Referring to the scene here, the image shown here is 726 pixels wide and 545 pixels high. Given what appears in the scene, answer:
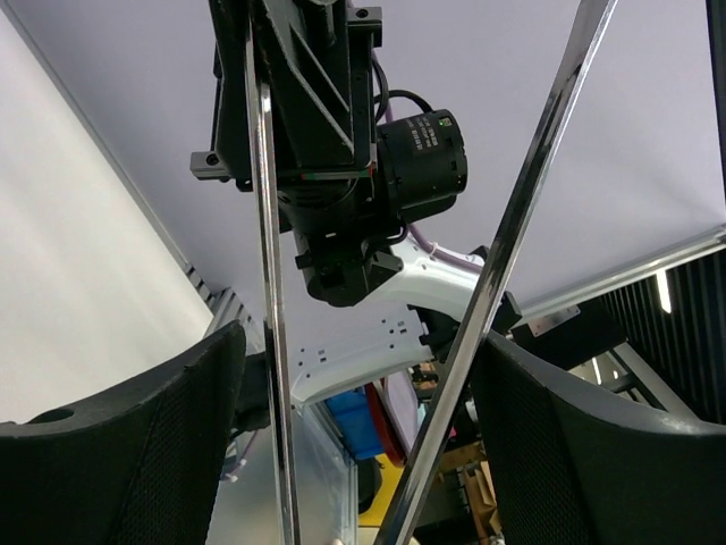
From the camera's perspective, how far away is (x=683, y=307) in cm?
295.0

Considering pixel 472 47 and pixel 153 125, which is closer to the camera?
pixel 472 47

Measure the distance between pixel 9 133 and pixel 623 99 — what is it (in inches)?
34.49

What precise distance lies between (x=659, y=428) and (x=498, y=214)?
80.0 centimetres

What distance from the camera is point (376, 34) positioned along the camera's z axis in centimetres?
22.3

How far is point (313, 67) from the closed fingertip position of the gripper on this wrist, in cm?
9.5

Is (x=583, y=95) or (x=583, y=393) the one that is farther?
(x=583, y=95)

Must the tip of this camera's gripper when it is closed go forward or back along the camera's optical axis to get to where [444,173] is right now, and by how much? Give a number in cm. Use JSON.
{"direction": "forward", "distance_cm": 13.1}

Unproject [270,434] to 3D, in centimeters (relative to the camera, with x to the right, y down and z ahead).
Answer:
(-16.7, 28.3, 79.1)

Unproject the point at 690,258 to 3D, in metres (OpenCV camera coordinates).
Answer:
(0.633, -0.032, 0.855)

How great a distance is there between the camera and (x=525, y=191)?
0.111m

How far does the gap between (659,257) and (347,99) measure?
888 mm

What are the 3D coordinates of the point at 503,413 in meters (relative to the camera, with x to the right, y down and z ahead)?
(0.032, 0.032, 0.103)

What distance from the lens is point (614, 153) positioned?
0.776m

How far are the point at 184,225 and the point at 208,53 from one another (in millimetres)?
297

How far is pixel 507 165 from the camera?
779mm

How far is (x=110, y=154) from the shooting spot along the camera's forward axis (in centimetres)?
68.0

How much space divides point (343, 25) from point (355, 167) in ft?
0.230

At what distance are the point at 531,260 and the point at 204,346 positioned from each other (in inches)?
33.02

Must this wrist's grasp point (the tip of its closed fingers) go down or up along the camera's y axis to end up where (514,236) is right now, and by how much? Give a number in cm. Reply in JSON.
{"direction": "up", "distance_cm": 2.8}

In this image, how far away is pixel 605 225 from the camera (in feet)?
2.750

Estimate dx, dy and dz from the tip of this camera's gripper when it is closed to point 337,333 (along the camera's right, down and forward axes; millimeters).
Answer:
(-53, 104, 790)

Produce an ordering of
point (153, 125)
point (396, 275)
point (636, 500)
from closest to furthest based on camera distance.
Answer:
point (636, 500) → point (396, 275) → point (153, 125)

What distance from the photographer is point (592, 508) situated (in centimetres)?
6.7

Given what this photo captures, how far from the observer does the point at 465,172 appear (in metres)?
0.284

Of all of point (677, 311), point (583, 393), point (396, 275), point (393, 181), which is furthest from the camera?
point (677, 311)
